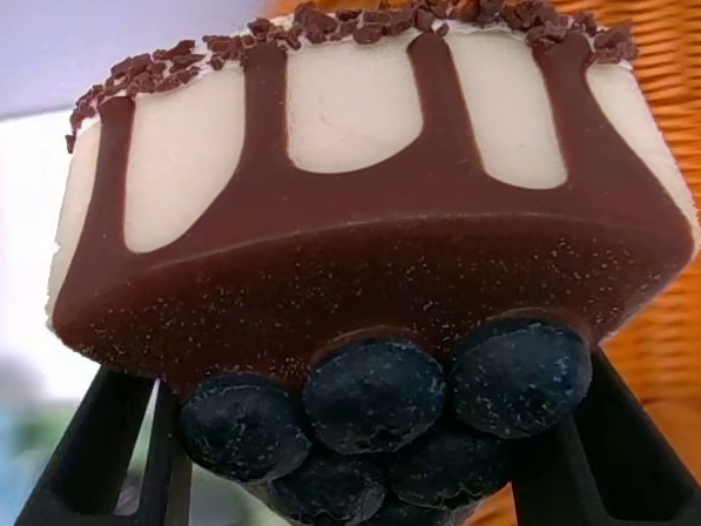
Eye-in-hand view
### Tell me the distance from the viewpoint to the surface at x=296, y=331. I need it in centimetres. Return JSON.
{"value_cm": 9.5}

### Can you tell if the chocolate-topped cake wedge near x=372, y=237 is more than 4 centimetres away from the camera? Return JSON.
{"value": true}

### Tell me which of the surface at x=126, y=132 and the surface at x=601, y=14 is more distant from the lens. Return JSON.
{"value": "surface at x=601, y=14"}

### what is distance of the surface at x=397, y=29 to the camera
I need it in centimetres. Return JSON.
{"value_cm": 10.7}

